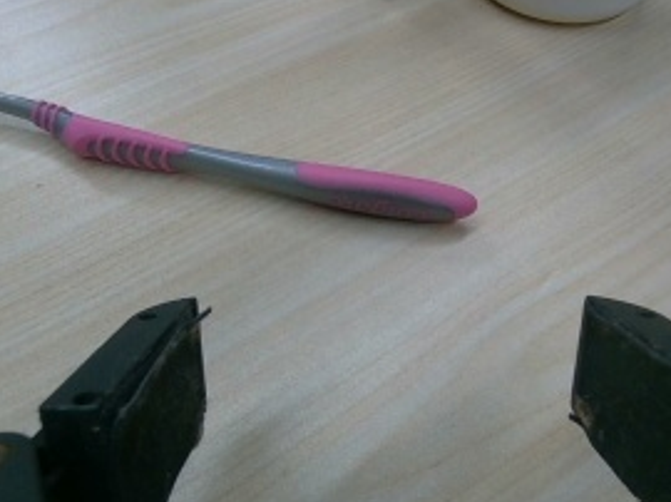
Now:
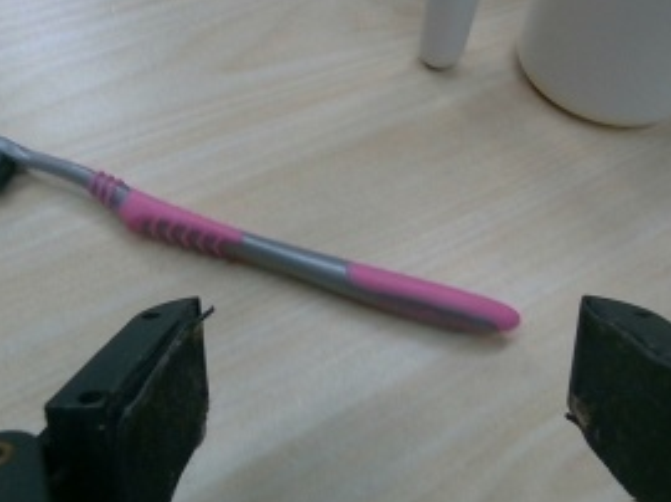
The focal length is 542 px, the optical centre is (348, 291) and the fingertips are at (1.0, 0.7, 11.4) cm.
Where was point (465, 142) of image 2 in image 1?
[417, 51]
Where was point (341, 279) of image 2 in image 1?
[292, 180]
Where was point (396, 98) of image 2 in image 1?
[345, 16]
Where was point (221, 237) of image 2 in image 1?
[166, 149]
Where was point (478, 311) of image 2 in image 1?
[434, 198]
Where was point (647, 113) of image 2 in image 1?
[605, 7]
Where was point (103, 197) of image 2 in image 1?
[46, 125]
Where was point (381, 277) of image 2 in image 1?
[331, 172]
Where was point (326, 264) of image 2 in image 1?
[276, 167]
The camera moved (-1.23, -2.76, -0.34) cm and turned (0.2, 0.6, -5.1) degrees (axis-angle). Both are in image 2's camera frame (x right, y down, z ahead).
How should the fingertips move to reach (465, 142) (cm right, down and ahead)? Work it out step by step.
Match in image 1: (417, 51)
Lens distortion: small
Corrected for the turn = (417, 51) rotated by (-0.2, -0.6, 5.1) degrees = (432, 60)
Parallax in y = 60 - 142 = -82 px
Pixels from centre = 60 - 291 = -231 px
Depth = (focal length × move down - pixels from centre × move ahead) / parallax = (542 × (-2.76) - (-231) × (-0.34)) / (-82) = (-1495.92 - 78.54) / (-82) = -1574.46 / (-82) = 19.2 cm
Right of the camera = (x - centre x) × depth / focal length = (465 - 348) × 19.2 / 542 = 4.1 cm
Down from the camera = (y - centre y) × depth / focal length = (142 - 291) × 19.2 / 542 = -5.3 cm
Offset = (right, down, depth) - fingertips = (4.1, -5.3, 19.2) - (1.0, 0.7, 11.4) = (3.1, -6.0, 7.8) cm
Between the fingers? no
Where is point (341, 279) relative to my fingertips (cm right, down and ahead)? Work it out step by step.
Match in image 1: (292, 180)
Lens distortion: small
Corrected for the turn = (292, 180) rotated by (-0.2, -0.6, 5.1) degrees = (296, 177)
Parallax in y = 177 - 279 = -102 px
Pixels from centre = 177 - 291 = -114 px
Depth = (focal length × move down - pixels from centre × move ahead) / parallax = (542 × (-2.76) - (-114) × (-0.34)) / (-102) = (-1495.92 - 38.76) / (-102) = -1534.68 / (-102) = 15.0 cm
Right of the camera = (x - centre x) × depth / focal length = (341 - 348) × 15.0 / 542 = -0.2 cm
Down from the camera = (y - centre y) × depth / focal length = (279 - 291) × 15.0 / 542 = -0.3 cm
Offset = (right, down, depth) - fingertips = (-0.2, -0.3, 15.0) - (1.0, 0.7, 11.4) = (-1.2, -1.0, 3.6) cm
Between the fingers? no
